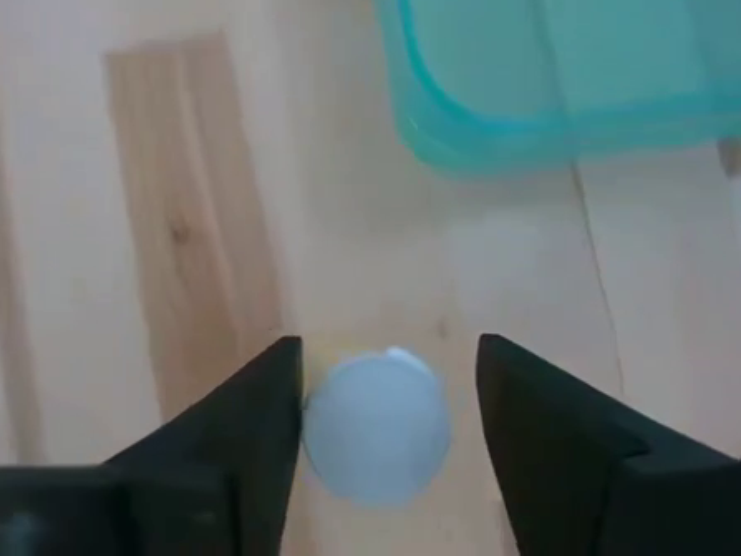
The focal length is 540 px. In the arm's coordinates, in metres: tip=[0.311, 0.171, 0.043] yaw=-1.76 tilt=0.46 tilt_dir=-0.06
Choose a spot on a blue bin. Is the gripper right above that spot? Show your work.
Blue bin: at (566, 58)
Spot straight below the gripper: (378, 351)
Error right in the image ≈ 0.063 m
Error up in the image ≈ 0.090 m
Image right, in the arm's axes = (cos(yaw), sin(yaw)) = (cos(-1.76), sin(-1.76)) = (-0.188, -0.982)
Image up, in the arm's axes = (-sin(yaw), cos(yaw)) = (0.982, -0.188)
Move = error right × image right + error up × image up = 0.063 × (-0.188, -0.982) + 0.090 × (0.982, -0.188) = (0.077, -0.079) m
New position = tip + move = (0.311, 0.171) + (0.077, -0.079) = (0.388, 0.092) m
Distance to move = √(0.077² + (-0.079)²) = 0.110 m
Lined up (within 0.02 m)? 0.110 ≥ 0.02, so no
